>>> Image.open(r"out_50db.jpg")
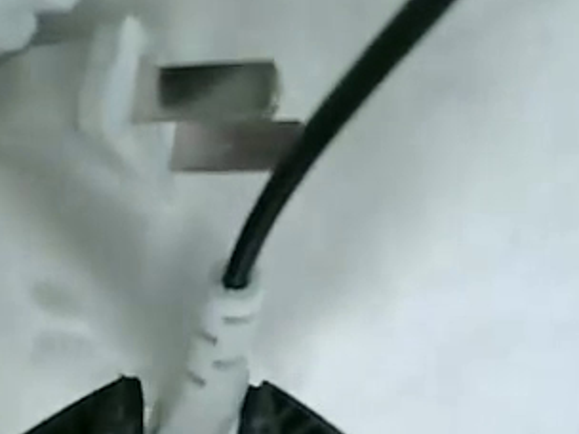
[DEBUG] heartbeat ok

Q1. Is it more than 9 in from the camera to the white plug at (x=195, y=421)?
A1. No

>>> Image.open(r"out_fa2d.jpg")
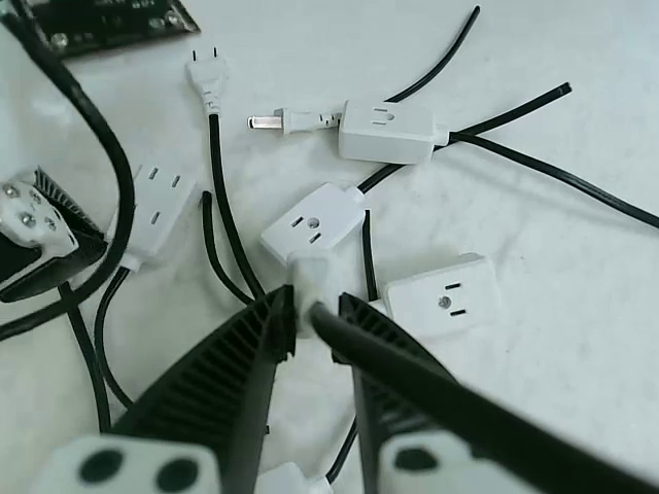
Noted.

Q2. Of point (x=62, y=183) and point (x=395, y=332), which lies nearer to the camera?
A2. Point (x=395, y=332)

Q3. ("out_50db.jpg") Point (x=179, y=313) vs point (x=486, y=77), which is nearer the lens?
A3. Point (x=486, y=77)

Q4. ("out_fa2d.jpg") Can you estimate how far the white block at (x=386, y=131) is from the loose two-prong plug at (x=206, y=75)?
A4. About 4.9 in

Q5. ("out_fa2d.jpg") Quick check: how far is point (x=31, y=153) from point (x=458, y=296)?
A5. About 10.1 in

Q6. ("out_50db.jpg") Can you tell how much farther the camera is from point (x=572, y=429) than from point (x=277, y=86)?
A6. About 1.7 in

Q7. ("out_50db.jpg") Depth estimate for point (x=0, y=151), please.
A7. About 3.7 in

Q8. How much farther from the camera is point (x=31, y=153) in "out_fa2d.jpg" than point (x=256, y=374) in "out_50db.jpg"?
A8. 6.0 in

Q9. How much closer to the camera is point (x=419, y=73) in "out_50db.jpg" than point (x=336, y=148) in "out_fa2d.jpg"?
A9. 6.5 in

